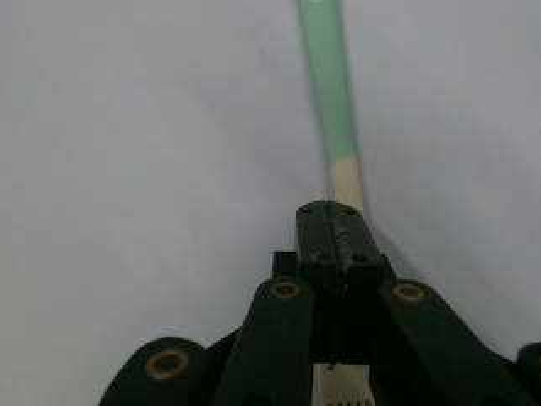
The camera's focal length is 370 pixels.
> Estimate the distance from the camera to point column 489, row 60.
0.131 metres.
> Where along the depth axis is point column 333, row 178, counting from the camera?
0.115 metres.
> depth from camera for the stick near column 328, row 87
0.131 metres.
> What's the as-the-crow-flies distance from point column 437, row 134 to the stick near column 328, row 87?
0.041 metres.
> From where this photo was taken, how far away is point column 173, row 154?
0.126 metres.
> Guess how far point column 229, row 313 is from the lens.
0.112 metres.
